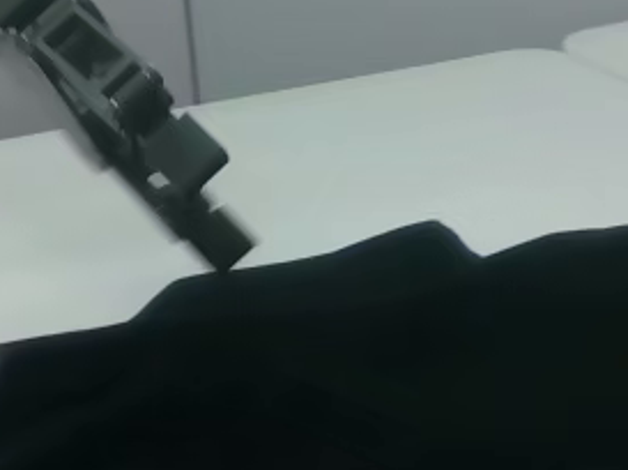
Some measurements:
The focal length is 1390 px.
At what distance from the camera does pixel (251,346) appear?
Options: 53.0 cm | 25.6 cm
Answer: 53.0 cm
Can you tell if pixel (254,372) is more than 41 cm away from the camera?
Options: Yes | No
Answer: Yes
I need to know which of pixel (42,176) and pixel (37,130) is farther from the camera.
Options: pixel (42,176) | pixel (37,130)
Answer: pixel (37,130)
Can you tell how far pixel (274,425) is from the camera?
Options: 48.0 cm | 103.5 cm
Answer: 48.0 cm
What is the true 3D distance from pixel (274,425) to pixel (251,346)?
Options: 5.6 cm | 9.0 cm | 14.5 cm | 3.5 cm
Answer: 5.6 cm
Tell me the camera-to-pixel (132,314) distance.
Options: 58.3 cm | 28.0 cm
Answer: 58.3 cm
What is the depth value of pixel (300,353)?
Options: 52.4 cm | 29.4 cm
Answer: 52.4 cm
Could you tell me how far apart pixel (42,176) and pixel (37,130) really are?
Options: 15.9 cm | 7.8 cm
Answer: 15.9 cm
